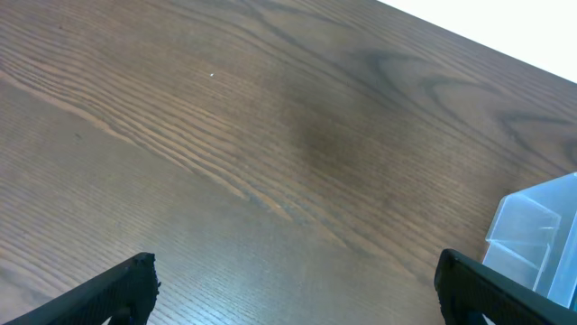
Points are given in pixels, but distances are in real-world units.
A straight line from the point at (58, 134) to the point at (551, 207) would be 63.2 cm long.
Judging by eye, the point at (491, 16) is 39.3 cm from the camera.
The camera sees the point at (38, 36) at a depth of 39.6 cm.
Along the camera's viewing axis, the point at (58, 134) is 36.4 cm out.
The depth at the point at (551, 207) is 37.0 cm.
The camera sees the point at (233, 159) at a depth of 36.9 cm.
